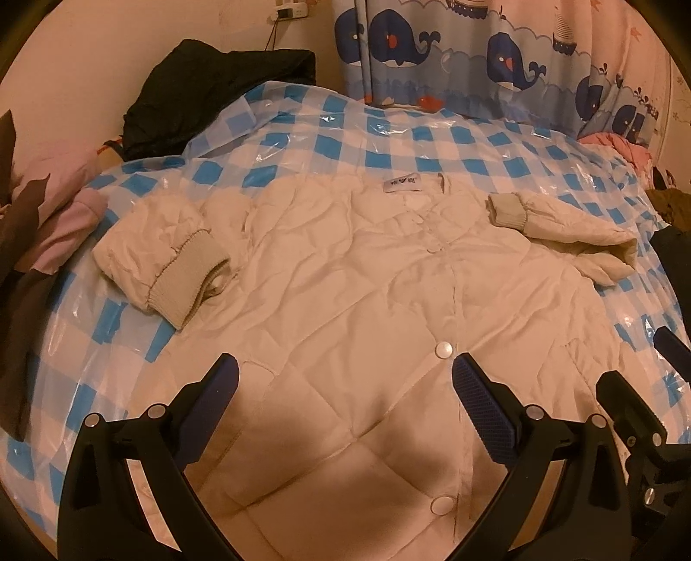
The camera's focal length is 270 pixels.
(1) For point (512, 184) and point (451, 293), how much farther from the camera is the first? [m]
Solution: Something like 0.231 m.
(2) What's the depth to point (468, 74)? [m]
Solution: It's about 0.656 m away.
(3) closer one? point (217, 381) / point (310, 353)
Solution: I'd say point (217, 381).
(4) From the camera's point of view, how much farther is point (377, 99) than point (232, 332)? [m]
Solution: Around 0.545 m deeper.
